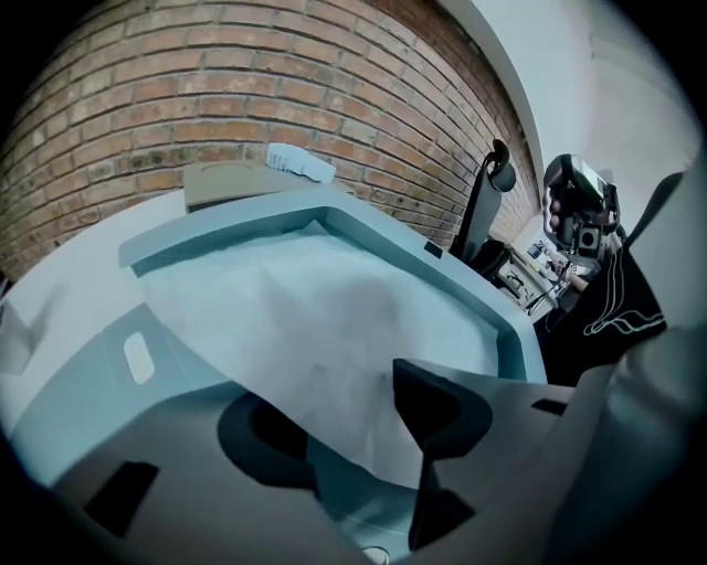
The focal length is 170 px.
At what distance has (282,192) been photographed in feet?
0.483

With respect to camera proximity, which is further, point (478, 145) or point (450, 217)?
point (450, 217)

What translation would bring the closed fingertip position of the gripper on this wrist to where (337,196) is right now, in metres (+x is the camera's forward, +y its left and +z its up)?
(0.068, 0.028, 0.150)

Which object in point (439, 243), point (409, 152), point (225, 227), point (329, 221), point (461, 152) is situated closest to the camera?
point (225, 227)

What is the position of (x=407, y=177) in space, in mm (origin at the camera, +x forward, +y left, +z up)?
(560, -199, 398)

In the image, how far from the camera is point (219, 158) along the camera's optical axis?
0.285 meters

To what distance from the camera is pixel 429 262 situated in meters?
0.146

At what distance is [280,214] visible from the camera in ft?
0.408

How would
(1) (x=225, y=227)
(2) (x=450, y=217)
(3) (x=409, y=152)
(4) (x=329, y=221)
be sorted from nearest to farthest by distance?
(1) (x=225, y=227) → (4) (x=329, y=221) → (3) (x=409, y=152) → (2) (x=450, y=217)

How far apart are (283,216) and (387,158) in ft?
1.723

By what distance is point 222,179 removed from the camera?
15.9cm

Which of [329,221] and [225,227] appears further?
[329,221]

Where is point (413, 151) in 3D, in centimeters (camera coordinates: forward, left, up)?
(48.7, -20.9, 46.2)

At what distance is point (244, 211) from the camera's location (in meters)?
0.113

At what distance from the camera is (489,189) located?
0.492 metres

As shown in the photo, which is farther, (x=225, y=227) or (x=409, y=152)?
(x=409, y=152)

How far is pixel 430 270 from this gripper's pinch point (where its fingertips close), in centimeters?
9.5

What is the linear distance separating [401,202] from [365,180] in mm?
210

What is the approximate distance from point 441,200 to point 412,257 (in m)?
0.788

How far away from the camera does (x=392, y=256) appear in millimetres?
158

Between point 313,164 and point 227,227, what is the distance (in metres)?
0.194

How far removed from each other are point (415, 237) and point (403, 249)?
3.7 cm

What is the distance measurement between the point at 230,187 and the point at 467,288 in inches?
10.81

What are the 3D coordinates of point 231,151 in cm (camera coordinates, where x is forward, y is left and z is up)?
(28.9, 30.1, 31.8)

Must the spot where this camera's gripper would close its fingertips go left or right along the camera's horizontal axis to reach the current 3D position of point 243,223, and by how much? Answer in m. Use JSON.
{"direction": "left", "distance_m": 0.089}

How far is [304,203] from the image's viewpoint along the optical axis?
14.5cm
